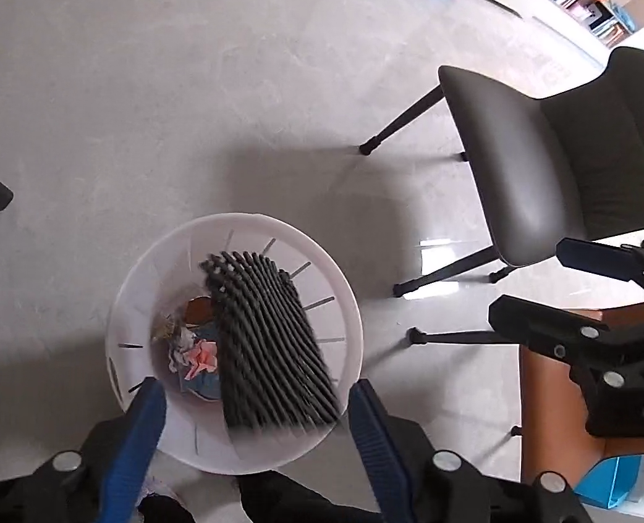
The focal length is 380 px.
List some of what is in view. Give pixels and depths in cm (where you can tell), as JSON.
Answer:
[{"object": "black foam net sleeve", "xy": [269, 340]}, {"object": "grey chair", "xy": [572, 168]}, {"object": "white trash bin", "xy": [343, 321], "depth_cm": 40.1}]

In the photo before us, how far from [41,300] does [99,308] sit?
0.489 ft

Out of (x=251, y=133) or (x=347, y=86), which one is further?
(x=347, y=86)

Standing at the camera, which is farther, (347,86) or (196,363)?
(347,86)

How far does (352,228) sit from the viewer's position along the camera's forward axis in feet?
3.381

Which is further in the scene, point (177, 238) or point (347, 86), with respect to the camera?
point (347, 86)

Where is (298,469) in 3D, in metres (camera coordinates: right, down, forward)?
(-0.041, 0.502, 0.823)

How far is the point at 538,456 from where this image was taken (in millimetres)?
569

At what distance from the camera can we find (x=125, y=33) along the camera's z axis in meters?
0.912

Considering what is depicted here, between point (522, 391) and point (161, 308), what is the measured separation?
635mm

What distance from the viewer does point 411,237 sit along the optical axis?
1104 mm

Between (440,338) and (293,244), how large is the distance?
0.684 metres

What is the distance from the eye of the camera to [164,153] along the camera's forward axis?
878 mm

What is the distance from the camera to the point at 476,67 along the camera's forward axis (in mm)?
1527

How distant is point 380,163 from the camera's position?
3.690 ft

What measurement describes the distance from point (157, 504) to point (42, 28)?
1.415m

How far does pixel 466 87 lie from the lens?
0.699 m

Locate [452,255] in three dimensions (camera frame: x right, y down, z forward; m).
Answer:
(0.415, -0.026, 1.156)
